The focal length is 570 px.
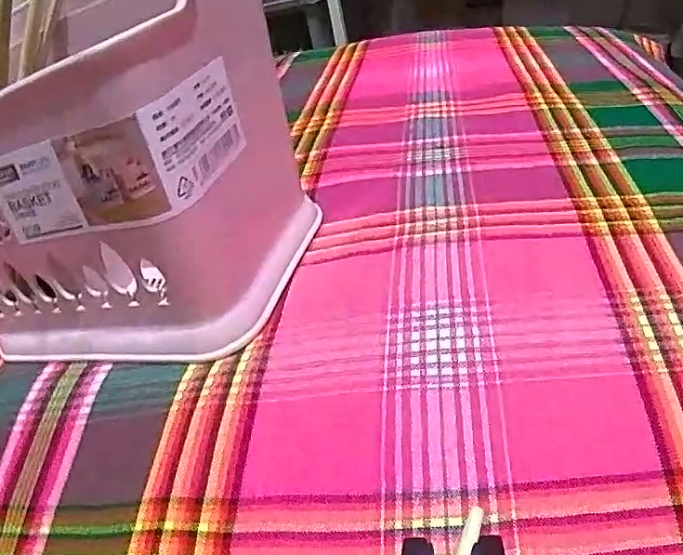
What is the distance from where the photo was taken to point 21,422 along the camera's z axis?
7.57 inches

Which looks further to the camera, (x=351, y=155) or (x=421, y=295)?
(x=351, y=155)

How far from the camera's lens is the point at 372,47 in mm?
485

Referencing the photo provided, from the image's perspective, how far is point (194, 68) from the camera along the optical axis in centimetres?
15.8

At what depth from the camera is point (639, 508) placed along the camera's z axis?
112mm

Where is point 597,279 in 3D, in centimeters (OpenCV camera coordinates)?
(8.4, -0.2, 17.8)

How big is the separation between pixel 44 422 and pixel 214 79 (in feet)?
0.433

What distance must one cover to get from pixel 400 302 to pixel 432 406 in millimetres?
46

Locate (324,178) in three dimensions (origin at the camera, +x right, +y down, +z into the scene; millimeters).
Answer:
(-9, -49, 278)

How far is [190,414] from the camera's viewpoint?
0.171 metres

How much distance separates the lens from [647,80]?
1.061ft

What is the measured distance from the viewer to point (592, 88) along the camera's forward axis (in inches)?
12.71

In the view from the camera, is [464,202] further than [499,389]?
Yes

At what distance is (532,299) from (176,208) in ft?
0.372

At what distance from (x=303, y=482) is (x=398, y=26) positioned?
134.6 centimetres

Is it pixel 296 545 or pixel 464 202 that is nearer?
pixel 296 545

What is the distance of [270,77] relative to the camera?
8.20 inches

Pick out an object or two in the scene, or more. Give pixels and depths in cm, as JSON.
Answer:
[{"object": "table", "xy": [544, 255], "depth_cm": 19.3}, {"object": "basket", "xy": [107, 199], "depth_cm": 16.1}]
